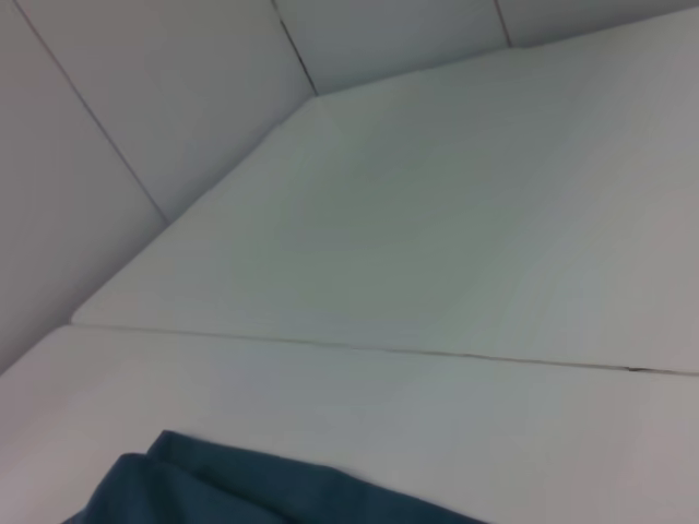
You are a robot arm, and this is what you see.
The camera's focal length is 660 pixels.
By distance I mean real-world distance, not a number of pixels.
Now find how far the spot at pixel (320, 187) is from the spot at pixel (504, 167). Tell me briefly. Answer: Estimated: 25.5 centimeters.
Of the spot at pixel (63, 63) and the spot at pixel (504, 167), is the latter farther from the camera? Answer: No.
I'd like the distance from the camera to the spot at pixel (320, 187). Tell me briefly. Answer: 83.0 centimeters from the camera.
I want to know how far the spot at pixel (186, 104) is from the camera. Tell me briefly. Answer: Roughly 101.2 centimeters from the viewpoint.
